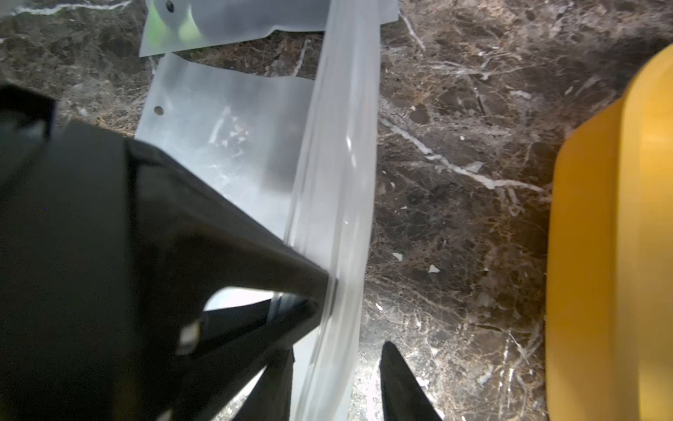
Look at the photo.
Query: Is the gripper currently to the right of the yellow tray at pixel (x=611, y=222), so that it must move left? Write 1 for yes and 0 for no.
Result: 0
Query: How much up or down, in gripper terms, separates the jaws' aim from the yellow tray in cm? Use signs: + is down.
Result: -3.2
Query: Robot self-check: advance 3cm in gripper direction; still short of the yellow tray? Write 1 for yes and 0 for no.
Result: 1
